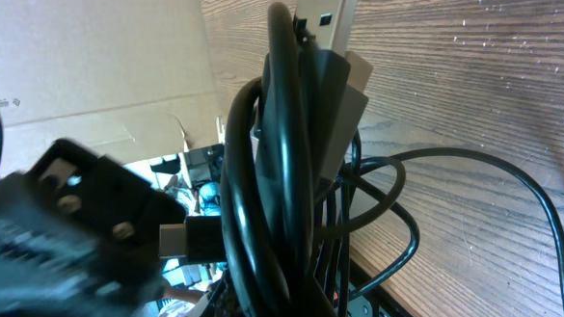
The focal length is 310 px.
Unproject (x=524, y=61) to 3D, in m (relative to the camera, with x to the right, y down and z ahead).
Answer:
(0.136, -0.054, 0.174)

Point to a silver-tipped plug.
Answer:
[326, 12]

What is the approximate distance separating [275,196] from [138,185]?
9.9cm

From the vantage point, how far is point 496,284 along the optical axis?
0.228 m

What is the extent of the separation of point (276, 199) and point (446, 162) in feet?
0.668

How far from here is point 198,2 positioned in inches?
30.10

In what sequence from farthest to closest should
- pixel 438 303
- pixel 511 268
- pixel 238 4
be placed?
pixel 238 4 > pixel 438 303 > pixel 511 268

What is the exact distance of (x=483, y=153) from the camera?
210 mm

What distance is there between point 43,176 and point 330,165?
0.122 meters

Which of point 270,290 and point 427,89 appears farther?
point 427,89

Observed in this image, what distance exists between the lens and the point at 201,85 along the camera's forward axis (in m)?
0.831

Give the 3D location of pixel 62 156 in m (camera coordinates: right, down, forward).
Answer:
(-0.098, -0.001, 0.138)

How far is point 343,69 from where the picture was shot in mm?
86

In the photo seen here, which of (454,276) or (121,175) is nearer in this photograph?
(121,175)

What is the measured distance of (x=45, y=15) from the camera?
65.0cm

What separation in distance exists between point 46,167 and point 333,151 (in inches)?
4.94

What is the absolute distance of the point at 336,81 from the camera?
8.6 cm

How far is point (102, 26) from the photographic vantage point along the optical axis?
2.287 feet
